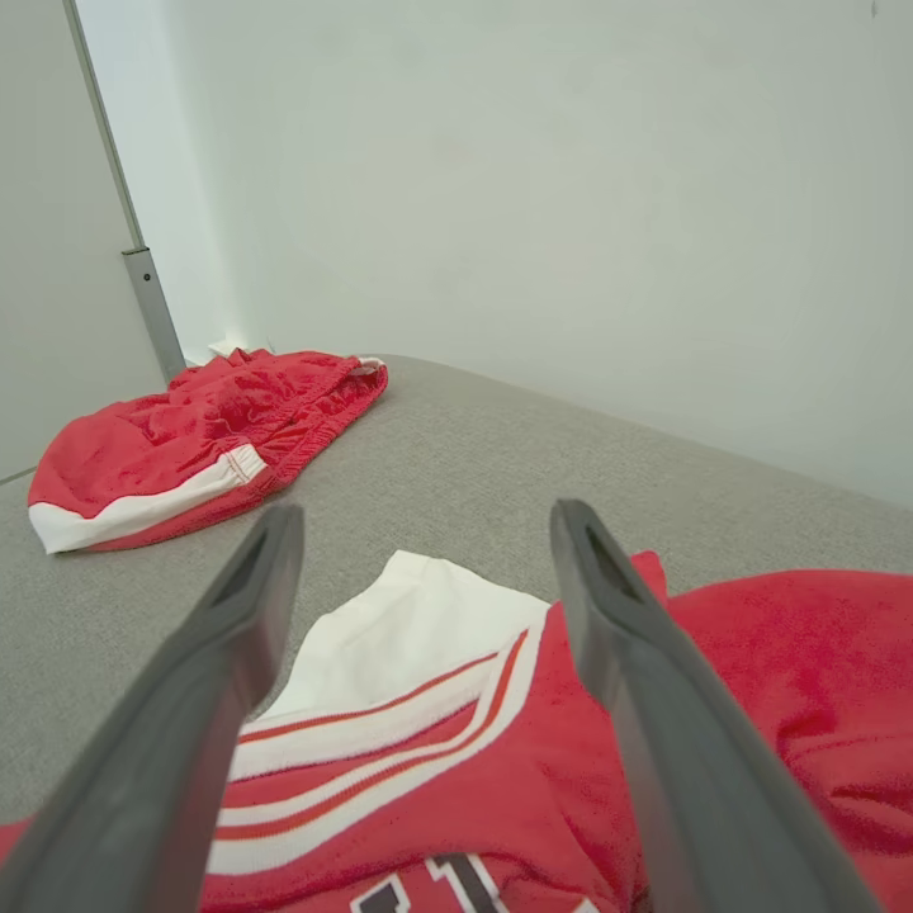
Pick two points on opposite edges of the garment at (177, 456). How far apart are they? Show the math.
Real size ≈ 25.4 cm
Endpoints: (31, 519), (384, 368)
Size in the image = √((384 − 31)² + (519 − 368)²) = 384 px
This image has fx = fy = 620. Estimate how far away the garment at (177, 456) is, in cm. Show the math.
Distance = focal length × real size ÷ size in the image = 620 × 25.4 ÷ 384 = 41.0 cm
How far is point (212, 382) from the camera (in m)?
0.464
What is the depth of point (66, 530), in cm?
33.9
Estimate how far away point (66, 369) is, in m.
1.004
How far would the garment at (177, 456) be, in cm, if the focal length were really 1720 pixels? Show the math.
Distance = focal length × real size ÷ size in the image = 1720 × 25.4 ÷ 384 = 113.8 cm
